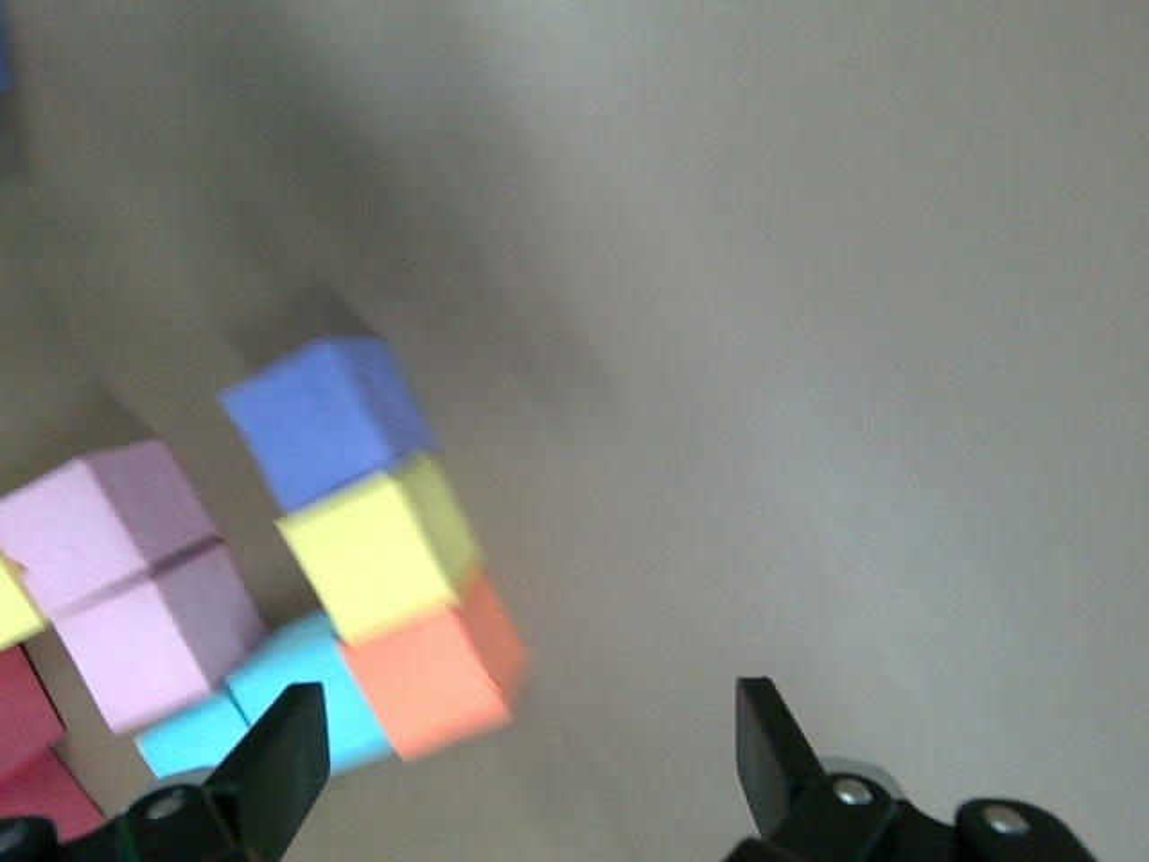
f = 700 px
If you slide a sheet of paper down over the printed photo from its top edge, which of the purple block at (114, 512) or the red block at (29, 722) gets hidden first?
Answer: the purple block
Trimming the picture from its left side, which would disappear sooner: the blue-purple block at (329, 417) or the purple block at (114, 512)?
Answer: the purple block
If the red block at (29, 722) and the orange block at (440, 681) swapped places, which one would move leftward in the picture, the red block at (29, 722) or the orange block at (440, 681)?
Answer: the orange block
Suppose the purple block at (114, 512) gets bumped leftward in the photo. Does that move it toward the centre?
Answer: no
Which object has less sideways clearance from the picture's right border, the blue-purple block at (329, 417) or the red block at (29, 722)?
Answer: the blue-purple block
